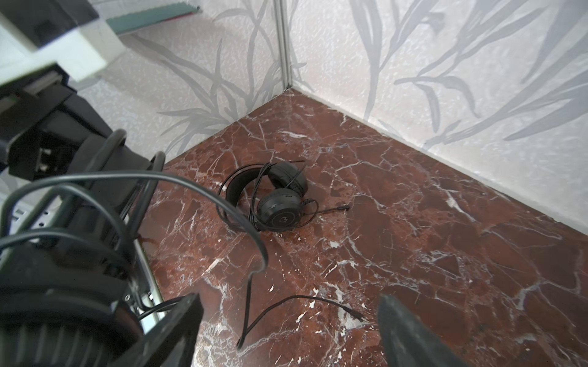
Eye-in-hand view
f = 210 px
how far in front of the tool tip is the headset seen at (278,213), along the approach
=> 296 millimeters
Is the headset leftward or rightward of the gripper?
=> left
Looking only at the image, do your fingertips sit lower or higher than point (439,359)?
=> higher
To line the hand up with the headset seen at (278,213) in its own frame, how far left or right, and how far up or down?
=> 12 millimeters left / 154 millimeters down
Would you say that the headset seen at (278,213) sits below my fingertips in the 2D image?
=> no
